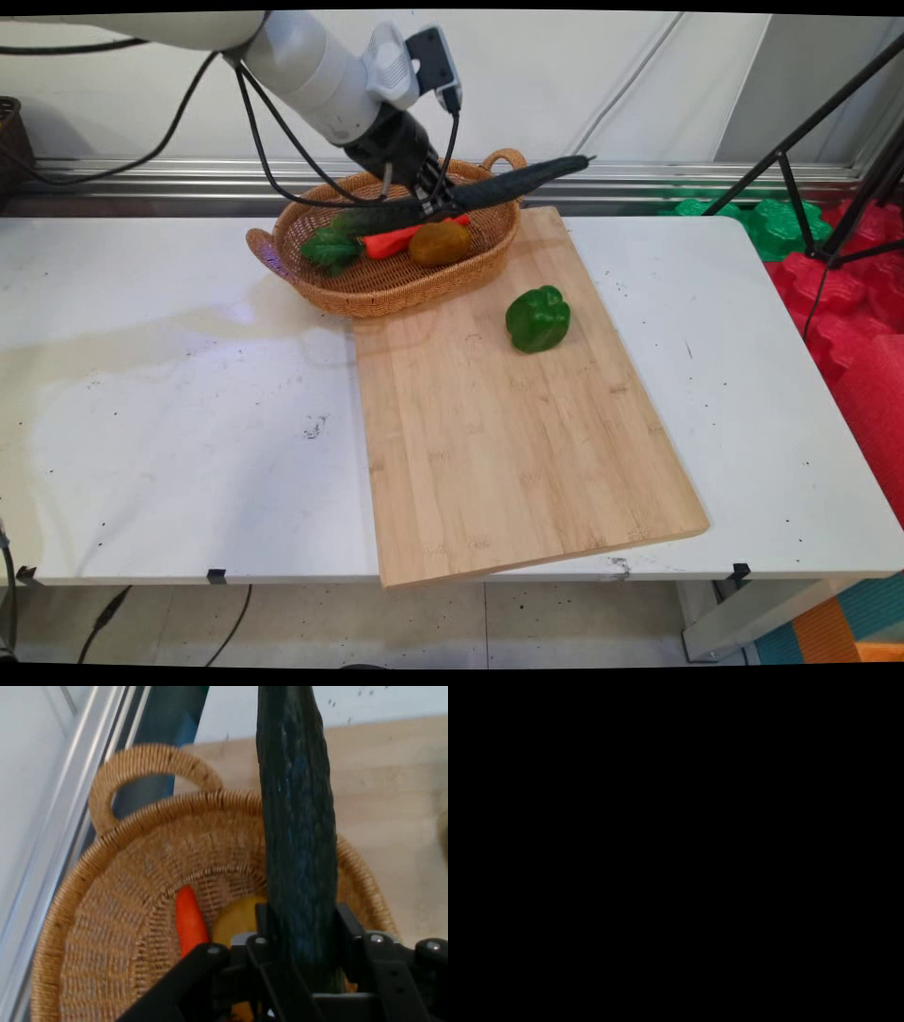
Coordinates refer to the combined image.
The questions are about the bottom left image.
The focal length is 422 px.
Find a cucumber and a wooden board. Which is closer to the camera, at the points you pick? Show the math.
Cucumber: pixel (297, 825), depth: about 15.1 cm
Wooden board: pixel (393, 791), depth: about 35.5 cm
Compare the depths: 15.1 < 35.5
Closer: cucumber
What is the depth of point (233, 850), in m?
0.363
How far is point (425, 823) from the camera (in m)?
0.338
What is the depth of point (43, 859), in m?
0.447
